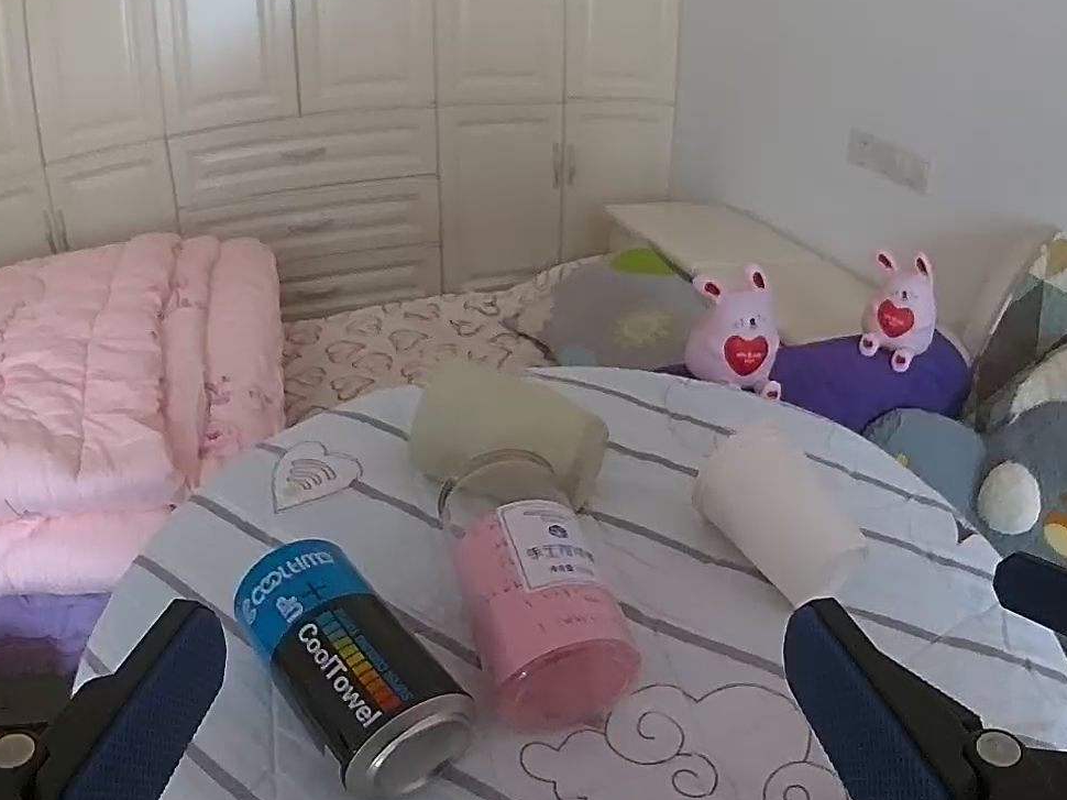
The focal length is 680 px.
Q: For a two-finger grasp, how wide is the pink bottle at pixel [548, 631]? Reply in plain English.
A: Side to side, the width of the pink bottle at pixel [548, 631] is about 0.059 meters.
Q: Could you work out the distance between the pink quilt at pixel [22, 427] and the pink bottle at pixel [548, 631]? Reply in plain English.
A: The pink quilt at pixel [22, 427] and the pink bottle at pixel [548, 631] sit about 0.810 meters from each other.
Q: Which is at less depth: the pink bottle at pixel [548, 631] or the pink quilt at pixel [22, 427]? Reply in plain English.
A: Of the two, the pink bottle at pixel [548, 631] and the pink quilt at pixel [22, 427], the one nearest the camera is the pink bottle.
